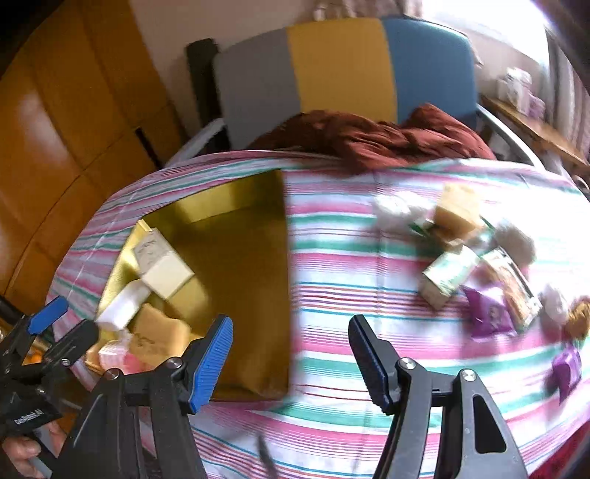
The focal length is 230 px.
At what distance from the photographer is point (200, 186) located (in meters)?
0.443

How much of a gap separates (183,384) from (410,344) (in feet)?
0.608

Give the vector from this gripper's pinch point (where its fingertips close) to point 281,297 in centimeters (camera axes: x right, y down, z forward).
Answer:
(-1.1, 0.6, 10.8)

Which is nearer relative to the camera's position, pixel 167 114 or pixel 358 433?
pixel 358 433

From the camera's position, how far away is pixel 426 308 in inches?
7.47

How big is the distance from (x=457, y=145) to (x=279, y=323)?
0.418 m

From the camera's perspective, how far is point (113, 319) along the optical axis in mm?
212

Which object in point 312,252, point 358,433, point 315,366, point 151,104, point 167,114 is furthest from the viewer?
point 167,114

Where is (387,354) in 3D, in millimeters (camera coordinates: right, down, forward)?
(39, 39, 78)

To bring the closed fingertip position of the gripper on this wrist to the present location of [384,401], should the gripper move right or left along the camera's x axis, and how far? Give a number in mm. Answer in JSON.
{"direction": "right", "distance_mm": 31}

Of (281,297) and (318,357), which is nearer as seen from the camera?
(318,357)

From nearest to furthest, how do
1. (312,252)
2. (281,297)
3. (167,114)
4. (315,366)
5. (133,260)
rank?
1. (315,366)
2. (281,297)
3. (312,252)
4. (133,260)
5. (167,114)

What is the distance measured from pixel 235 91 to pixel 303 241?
0.909m

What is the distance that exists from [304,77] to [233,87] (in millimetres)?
321

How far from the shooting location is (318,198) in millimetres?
318

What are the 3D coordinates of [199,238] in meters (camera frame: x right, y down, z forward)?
(-0.140, -0.029, 0.330)

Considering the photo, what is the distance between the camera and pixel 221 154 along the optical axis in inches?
19.83

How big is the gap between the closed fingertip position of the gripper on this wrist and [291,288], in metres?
0.049

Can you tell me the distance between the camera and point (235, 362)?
0.203 m

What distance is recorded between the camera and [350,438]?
134mm

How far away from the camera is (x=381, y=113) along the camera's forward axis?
0.691 metres

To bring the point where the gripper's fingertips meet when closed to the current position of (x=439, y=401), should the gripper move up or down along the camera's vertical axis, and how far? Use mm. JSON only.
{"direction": "down", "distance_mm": 19}

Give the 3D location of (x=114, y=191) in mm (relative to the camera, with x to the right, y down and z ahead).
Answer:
(-858, -325, 829)

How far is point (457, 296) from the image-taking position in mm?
187

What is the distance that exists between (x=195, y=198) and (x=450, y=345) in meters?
0.385

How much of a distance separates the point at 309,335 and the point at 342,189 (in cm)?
21.8
